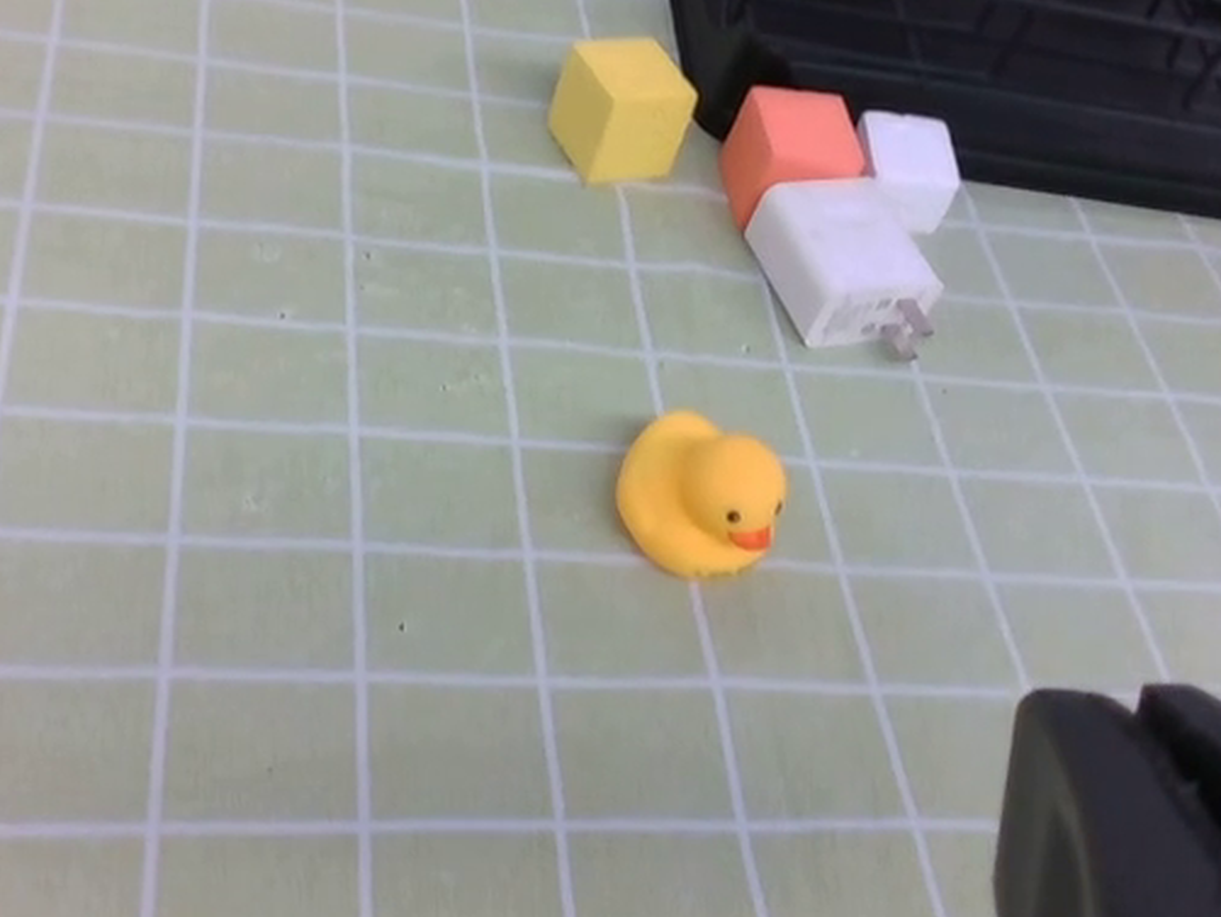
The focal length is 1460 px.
Going from the bottom of the image toward the top, which do you get to later: the rubber duck or the small white block located at <840, 261>?
the small white block

Is a right pan the correct fix for the small white block located at <840, 261> being off-centre?
yes

